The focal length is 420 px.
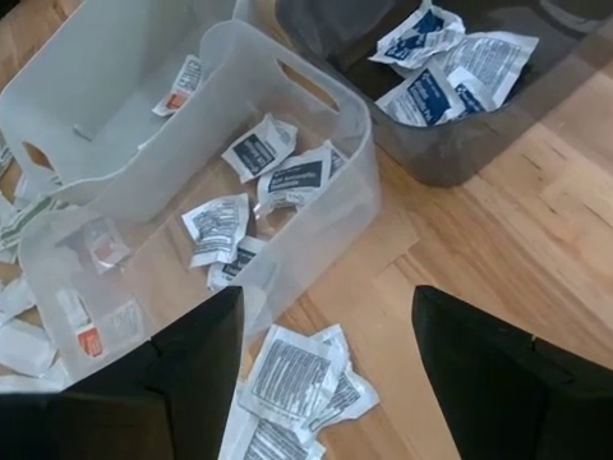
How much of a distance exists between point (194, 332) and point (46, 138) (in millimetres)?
327

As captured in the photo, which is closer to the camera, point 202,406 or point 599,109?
point 202,406

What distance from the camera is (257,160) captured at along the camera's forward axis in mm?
292

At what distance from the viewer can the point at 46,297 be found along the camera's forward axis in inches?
9.34

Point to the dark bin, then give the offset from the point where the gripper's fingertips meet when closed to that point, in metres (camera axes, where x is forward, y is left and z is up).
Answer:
(441, 151), offset (0.095, -0.058, 0.057)

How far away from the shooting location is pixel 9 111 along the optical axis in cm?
30.7

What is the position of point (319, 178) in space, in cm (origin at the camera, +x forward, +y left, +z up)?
(26.6, -0.8, 3.3)

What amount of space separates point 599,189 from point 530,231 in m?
0.040

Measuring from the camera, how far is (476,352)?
0.250ft

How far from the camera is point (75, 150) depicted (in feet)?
1.150

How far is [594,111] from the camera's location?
233mm

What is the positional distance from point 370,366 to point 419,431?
0.039m

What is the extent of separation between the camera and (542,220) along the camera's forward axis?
0.224 meters

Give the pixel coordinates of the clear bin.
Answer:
[261, 166]

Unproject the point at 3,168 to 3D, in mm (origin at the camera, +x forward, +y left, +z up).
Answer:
(417, 313, 64)

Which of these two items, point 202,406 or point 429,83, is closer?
point 202,406

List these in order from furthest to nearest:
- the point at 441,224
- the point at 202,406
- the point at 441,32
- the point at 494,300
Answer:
the point at 441,32 > the point at 441,224 > the point at 494,300 > the point at 202,406

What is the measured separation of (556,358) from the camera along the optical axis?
0.068 metres

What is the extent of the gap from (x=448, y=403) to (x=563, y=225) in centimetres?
17.2
